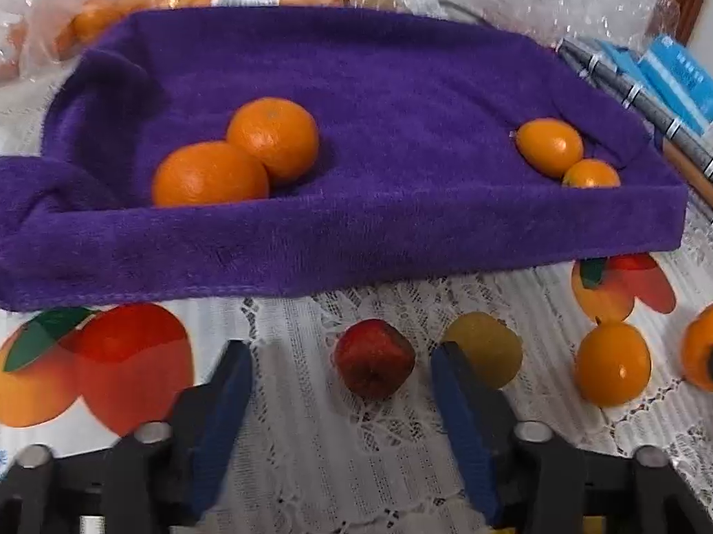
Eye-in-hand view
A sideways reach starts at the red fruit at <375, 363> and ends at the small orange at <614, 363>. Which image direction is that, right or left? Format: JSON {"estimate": "right"}
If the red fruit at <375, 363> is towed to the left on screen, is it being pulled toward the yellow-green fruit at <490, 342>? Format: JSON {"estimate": "no"}
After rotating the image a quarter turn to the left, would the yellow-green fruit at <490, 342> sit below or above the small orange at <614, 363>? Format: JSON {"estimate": "below"}
